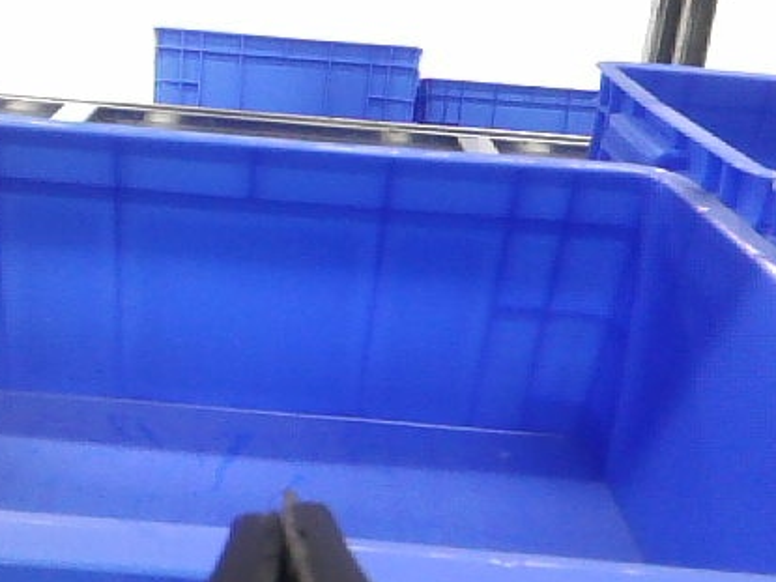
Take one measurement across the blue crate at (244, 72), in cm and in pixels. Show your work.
Real size ~ 39.5 cm
Opposite edges: (155, 65), (416, 85)
Apparent size = sqrt((416 - 155)**2 + (85 - 65)**2) = 262 px
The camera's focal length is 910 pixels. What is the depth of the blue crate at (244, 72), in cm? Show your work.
Depth = focal length * real size / apparent size = 910 * 39.5 / 262 = 137.2 cm
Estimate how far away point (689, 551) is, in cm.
38.7
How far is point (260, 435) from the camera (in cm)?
50.0
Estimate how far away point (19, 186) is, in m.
0.467
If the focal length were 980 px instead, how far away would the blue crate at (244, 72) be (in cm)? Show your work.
Depth = focal length * real size / apparent size = 980 * 39.5 / 262 = 147.7 cm
